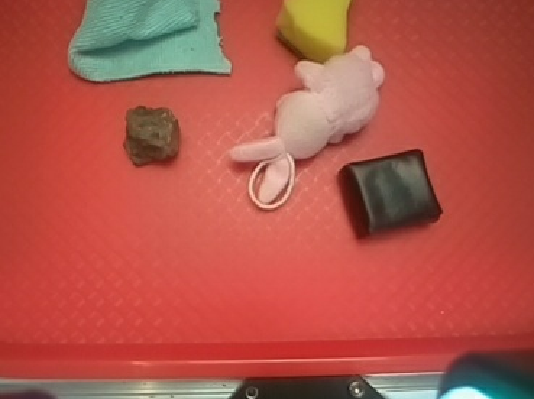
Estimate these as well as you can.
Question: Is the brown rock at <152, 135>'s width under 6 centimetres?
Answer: yes

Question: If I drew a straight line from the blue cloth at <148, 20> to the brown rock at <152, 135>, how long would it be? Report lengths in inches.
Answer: 2.8 inches

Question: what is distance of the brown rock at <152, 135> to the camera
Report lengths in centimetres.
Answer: 26.7 centimetres

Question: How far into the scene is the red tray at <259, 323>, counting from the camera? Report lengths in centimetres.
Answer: 28.3 centimetres

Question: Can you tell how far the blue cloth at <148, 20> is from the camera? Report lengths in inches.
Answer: 10.9 inches

